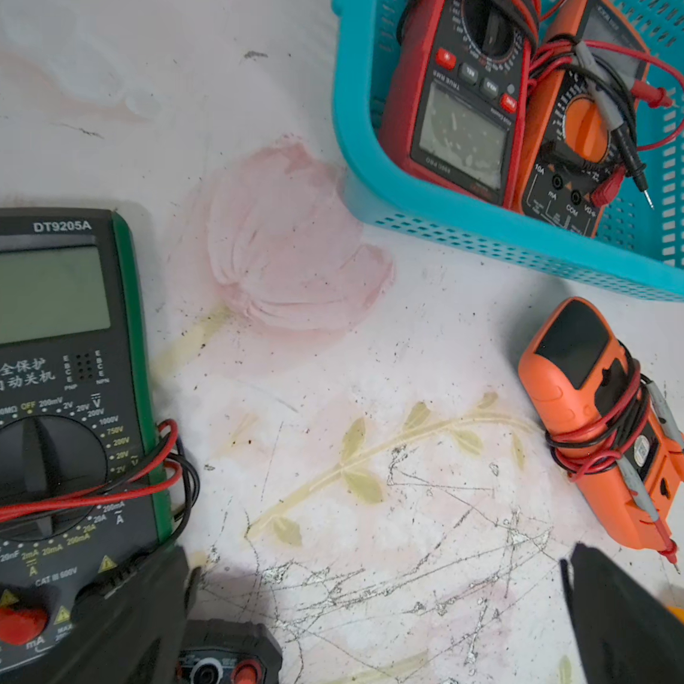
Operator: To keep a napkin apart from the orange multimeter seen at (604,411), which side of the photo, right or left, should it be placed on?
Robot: Left.
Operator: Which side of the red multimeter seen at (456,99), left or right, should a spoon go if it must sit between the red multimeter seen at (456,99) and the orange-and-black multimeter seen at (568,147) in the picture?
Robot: Right.
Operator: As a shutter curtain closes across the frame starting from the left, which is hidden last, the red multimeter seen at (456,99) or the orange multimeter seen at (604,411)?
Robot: The orange multimeter.
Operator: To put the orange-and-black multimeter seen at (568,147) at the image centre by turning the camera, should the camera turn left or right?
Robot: Right.
